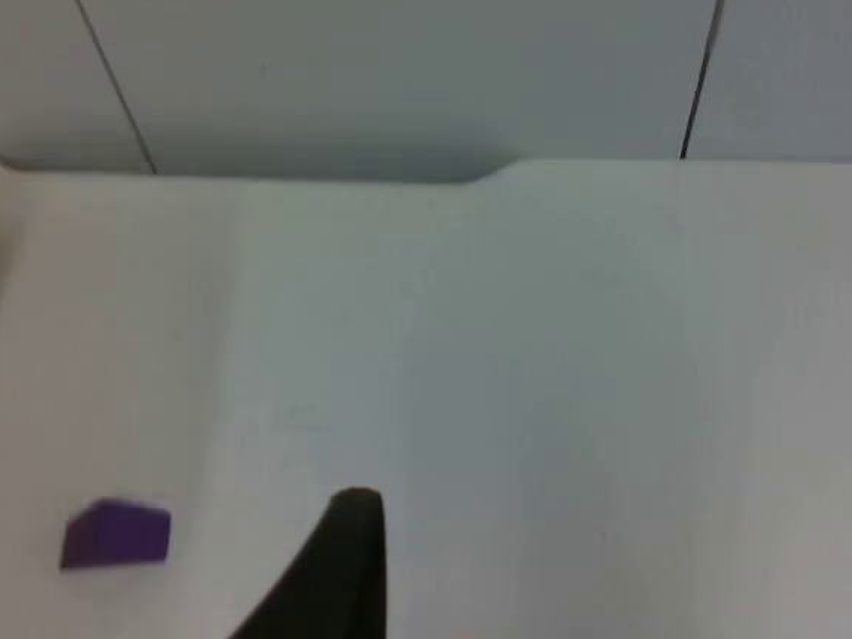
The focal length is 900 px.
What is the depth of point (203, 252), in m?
0.635
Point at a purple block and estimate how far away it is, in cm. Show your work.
Pixel: (113, 533)
Edges: (66, 533), (169, 533)
Span in pixels = 169 - 66 = 103 px
Physical span ≈ 5.6 cm
Distance = focal length · physical span / span in pixels = 900 · 5.6 / 103 = 48.9 cm
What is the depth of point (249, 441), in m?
0.541
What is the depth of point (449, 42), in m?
0.593
